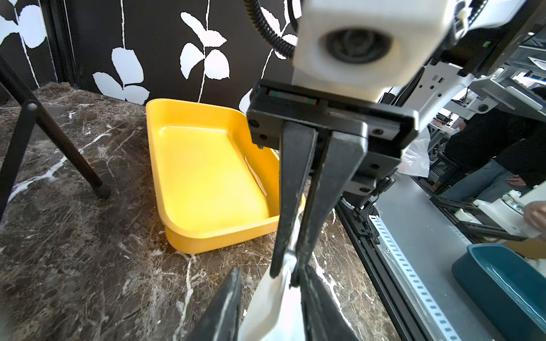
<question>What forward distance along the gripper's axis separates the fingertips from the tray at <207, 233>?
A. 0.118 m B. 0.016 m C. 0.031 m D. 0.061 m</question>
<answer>A</answer>
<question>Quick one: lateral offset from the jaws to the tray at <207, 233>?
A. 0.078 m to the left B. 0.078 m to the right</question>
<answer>A</answer>
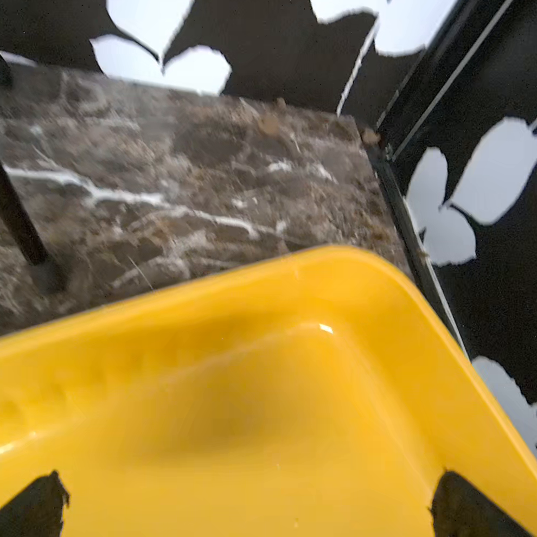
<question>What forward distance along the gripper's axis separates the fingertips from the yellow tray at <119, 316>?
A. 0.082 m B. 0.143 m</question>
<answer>A</answer>
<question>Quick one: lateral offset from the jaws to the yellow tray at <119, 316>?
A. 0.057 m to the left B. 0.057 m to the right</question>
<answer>A</answer>
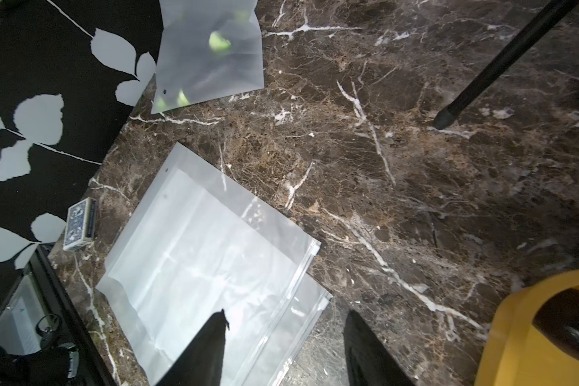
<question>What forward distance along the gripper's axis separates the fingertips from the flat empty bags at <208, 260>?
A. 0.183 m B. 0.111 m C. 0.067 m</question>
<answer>A</answer>
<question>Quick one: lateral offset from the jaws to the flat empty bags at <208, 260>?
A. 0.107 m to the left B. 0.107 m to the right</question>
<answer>A</answer>
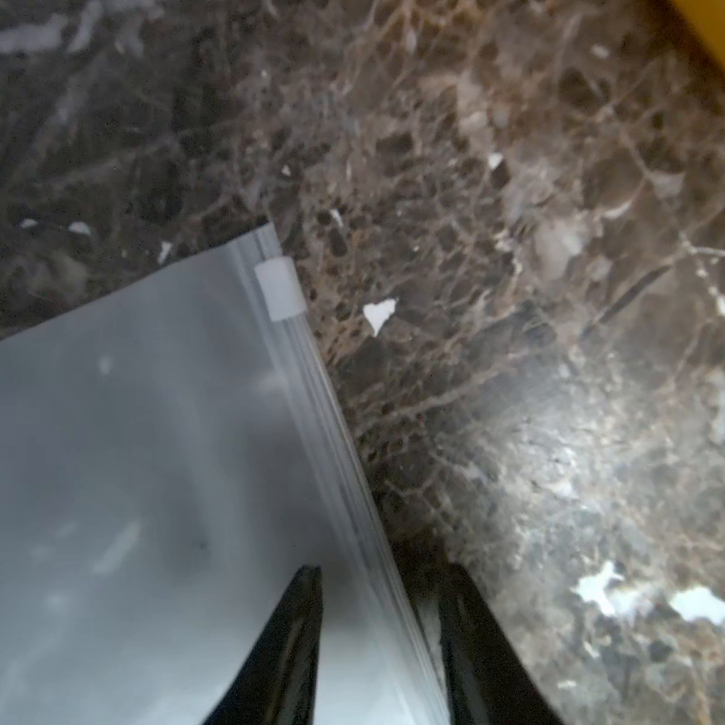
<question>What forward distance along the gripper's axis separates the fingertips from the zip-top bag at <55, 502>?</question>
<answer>0.013 m</answer>
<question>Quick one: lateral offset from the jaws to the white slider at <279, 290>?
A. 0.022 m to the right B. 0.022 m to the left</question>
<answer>B</answer>
